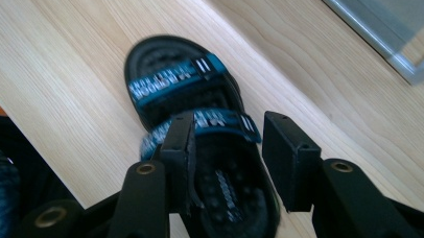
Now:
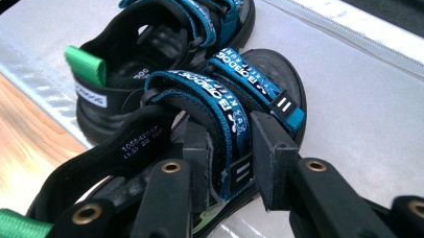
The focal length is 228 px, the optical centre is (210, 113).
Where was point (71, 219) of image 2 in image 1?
on the gripper
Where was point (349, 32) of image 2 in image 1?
out of view
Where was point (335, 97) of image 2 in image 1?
out of view
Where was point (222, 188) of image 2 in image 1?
moved
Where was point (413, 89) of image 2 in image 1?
out of view
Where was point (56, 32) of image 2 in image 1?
out of view
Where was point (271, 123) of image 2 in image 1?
on the gripper
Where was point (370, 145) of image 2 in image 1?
out of view
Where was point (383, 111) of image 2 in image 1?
out of view
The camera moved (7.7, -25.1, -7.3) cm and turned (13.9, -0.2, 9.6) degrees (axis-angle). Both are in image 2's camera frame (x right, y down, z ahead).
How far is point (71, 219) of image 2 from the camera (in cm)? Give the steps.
In image 1: it moves with the camera, so can't triangulate
Estimated depth ≈ 5.5 cm
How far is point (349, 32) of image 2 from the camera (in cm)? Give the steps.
In image 1: out of view, so can't triangulate
Estimated depth ≈ 22.5 cm
